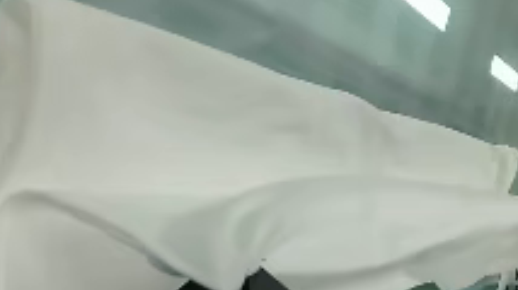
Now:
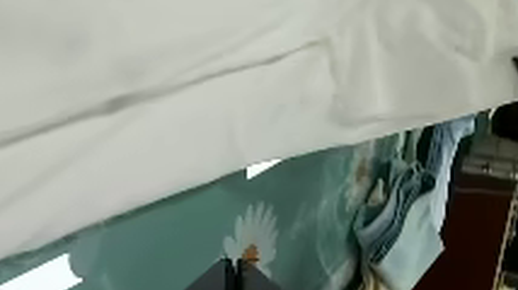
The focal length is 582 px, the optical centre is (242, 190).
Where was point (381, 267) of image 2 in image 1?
out of view
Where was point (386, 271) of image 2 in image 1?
out of view
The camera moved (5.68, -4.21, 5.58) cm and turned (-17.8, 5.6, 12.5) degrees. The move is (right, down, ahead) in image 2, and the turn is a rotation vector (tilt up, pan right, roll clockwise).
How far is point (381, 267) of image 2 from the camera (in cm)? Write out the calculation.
Match in image 1: out of view, so can't triangulate
Depth ≈ 81.0 cm
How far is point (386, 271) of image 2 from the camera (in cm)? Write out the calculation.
Match in image 1: out of view, so can't triangulate
Depth ≈ 83.2 cm
